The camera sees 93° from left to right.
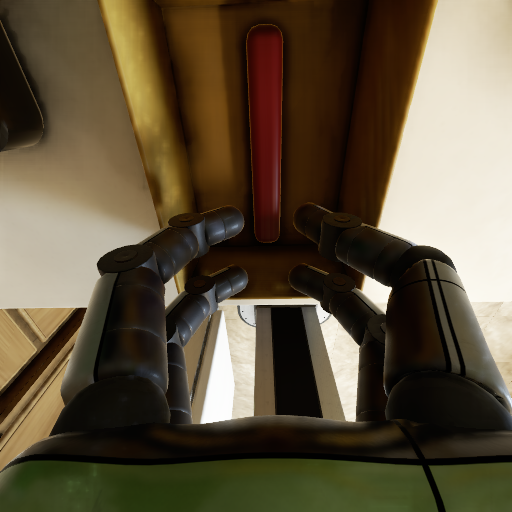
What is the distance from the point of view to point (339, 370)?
5.950 feet

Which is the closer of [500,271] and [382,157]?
[382,157]

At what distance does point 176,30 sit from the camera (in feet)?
0.456

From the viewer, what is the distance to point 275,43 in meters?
0.126

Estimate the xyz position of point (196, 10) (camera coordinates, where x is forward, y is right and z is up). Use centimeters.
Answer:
(13.4, -3.3, 13.7)

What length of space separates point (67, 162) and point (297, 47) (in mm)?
180

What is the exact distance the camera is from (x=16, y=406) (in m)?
0.525

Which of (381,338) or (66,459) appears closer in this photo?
(66,459)

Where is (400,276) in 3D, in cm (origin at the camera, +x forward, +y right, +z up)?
(7.7, 4.6, -0.7)

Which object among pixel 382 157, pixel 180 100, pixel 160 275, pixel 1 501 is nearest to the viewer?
pixel 1 501

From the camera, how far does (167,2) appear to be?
0.128 meters

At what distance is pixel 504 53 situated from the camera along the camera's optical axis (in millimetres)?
144

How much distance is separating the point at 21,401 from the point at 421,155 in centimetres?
83.7

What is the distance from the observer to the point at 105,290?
0.065 metres

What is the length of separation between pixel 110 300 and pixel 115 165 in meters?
0.161

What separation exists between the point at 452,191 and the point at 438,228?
3.2cm

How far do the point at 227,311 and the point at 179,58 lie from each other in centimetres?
144.4

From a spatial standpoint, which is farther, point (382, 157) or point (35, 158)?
point (35, 158)

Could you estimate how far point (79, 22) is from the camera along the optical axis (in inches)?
5.52

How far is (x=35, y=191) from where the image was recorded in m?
0.195

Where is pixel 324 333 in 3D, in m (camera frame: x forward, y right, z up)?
(1.597, 0.454, -0.514)

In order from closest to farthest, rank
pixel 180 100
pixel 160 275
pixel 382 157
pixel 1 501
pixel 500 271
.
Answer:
pixel 1 501, pixel 160 275, pixel 382 157, pixel 180 100, pixel 500 271
